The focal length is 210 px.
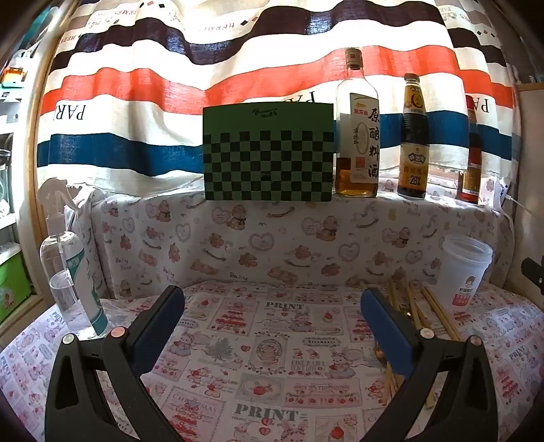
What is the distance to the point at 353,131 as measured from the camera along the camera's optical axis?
0.264 metres

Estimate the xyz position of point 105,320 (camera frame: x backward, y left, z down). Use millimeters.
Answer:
(-197, 226, 127)

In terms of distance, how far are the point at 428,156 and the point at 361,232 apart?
7.85 inches

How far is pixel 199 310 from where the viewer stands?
0.266 m

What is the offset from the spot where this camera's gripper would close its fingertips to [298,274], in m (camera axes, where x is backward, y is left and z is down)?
(-0.194, -0.045, 0.041)

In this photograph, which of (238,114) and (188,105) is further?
(188,105)

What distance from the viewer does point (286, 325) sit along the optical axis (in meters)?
0.241

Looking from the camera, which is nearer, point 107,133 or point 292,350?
point 292,350

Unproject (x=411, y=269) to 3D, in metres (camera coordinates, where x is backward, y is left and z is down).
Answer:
(-0.308, -0.253, 0.076)

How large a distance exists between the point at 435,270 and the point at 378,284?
13.1 centimetres

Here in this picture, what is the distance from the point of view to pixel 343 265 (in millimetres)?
312

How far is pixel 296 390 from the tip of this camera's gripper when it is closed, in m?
0.120

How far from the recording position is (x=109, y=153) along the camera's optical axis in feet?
0.892

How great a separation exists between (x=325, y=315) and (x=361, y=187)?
0.635 feet

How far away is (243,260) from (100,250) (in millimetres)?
330

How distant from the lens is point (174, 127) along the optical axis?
0.304 meters

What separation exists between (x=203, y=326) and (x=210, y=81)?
40.4 cm

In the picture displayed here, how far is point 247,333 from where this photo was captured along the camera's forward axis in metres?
0.227

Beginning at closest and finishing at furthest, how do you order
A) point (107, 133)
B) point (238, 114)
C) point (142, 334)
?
point (142, 334) < point (238, 114) < point (107, 133)

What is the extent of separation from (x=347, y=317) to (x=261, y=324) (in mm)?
116

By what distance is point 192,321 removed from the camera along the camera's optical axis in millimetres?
240

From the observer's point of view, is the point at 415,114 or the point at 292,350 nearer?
the point at 292,350

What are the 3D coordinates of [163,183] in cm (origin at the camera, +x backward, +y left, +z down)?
(-33.5, 19.4, -7.9)

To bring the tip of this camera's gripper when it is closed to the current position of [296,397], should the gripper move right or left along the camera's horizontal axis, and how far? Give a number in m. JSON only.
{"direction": "right", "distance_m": 0.024}

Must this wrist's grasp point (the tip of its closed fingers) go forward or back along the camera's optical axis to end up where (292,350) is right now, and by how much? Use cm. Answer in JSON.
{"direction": "forward", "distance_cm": 7.1}

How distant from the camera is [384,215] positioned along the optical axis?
0.286 metres

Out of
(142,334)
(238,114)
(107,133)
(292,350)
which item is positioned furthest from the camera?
(107,133)
